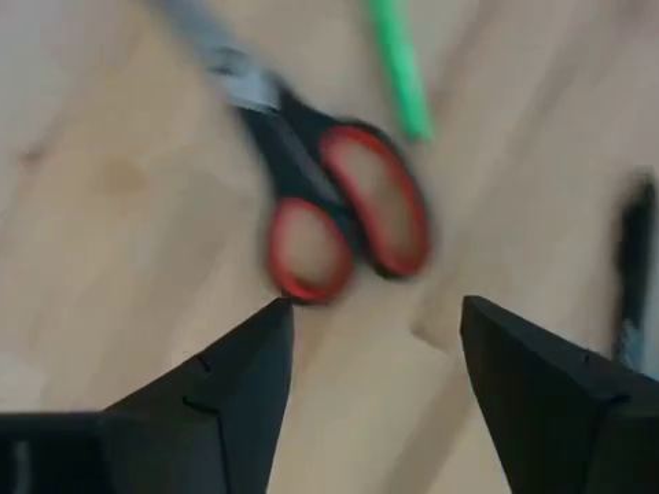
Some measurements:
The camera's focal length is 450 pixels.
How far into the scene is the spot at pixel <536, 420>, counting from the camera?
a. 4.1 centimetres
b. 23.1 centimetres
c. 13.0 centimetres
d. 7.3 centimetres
d
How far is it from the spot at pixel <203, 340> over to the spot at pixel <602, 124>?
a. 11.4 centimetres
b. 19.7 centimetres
b
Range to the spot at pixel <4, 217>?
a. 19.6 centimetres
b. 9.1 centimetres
a
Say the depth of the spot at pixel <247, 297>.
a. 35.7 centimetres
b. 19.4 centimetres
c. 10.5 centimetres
b
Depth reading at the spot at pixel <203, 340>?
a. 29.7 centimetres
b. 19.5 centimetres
b
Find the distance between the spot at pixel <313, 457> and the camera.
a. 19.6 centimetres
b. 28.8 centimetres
a
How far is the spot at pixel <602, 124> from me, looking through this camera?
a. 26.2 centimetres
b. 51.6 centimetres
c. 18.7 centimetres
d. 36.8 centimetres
c
